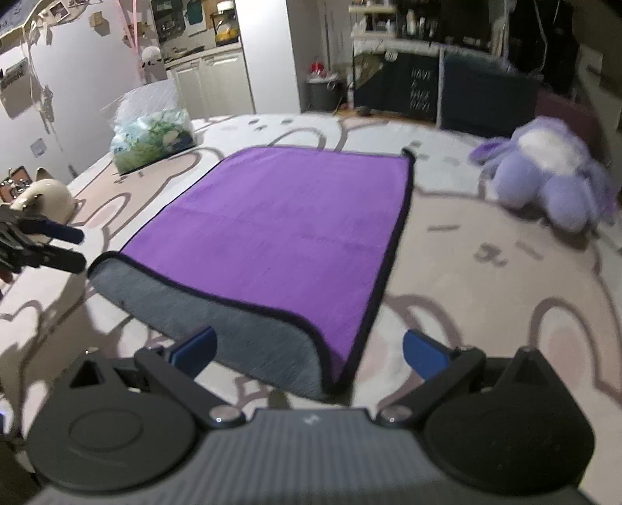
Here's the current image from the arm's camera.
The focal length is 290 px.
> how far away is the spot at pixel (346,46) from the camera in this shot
~1876 mm.
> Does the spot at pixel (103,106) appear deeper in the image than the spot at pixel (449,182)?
Yep.
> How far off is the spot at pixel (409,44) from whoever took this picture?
~1400 mm.
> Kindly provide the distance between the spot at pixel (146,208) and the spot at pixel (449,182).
~424 mm.
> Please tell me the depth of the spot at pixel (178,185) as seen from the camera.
~403 mm.
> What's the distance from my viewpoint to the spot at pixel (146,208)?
~371 mm.
